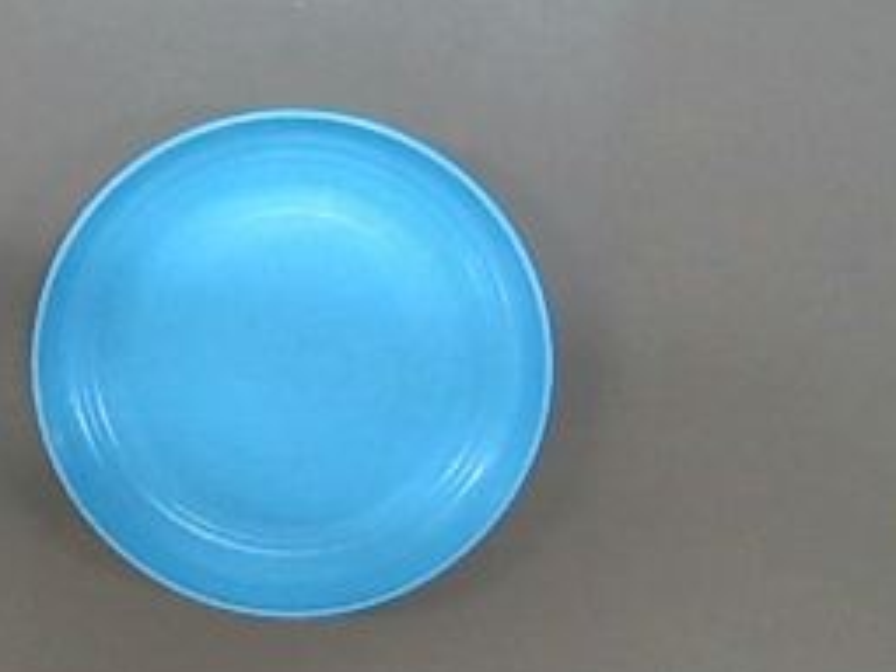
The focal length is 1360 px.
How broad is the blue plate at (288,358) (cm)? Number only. 19.8
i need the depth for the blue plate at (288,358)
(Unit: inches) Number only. 21.1
